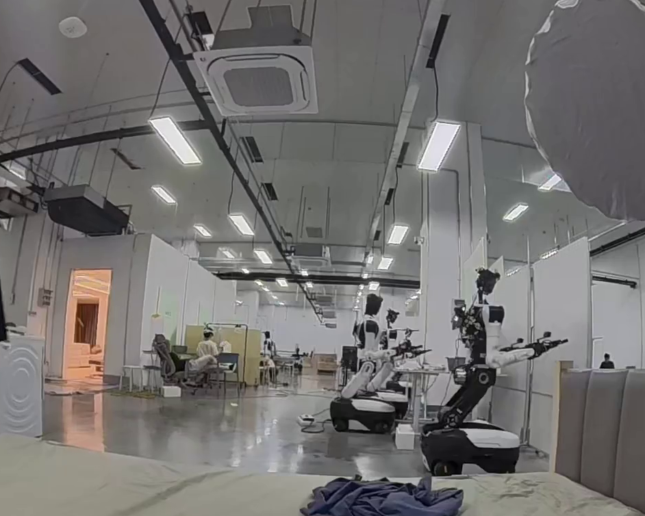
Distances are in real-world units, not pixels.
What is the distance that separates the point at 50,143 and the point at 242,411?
5.129 m

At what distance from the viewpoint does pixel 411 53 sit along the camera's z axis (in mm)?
5361

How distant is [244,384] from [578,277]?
6.210 metres

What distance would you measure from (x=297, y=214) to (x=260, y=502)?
28.027 ft

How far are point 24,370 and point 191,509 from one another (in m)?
2.669

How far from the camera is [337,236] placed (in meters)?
9.194

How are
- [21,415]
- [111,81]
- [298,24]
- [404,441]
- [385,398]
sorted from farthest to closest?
[111,81], [298,24], [385,398], [404,441], [21,415]

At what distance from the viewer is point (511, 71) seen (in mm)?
5196

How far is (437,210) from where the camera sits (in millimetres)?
6847

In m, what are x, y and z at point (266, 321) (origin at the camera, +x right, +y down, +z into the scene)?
(-1.202, 1.317, 8.119)

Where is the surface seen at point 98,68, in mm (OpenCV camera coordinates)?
(-3688, -3373, 5495)

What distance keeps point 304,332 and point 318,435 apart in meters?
4.294

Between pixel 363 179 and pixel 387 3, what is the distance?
174.70 inches

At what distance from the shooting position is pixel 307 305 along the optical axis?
8258 millimetres

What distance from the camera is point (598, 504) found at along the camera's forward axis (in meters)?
0.659

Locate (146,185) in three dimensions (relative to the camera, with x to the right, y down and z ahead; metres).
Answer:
(-3.845, -1.729, 8.118)

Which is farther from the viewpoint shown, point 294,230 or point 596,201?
point 294,230

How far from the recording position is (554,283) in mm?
2965

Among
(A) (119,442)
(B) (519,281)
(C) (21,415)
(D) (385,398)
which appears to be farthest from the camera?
(D) (385,398)

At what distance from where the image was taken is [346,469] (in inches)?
103.21

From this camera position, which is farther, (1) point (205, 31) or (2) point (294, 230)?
(2) point (294, 230)

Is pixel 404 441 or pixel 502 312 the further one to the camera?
pixel 404 441

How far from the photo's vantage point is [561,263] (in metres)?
2.878
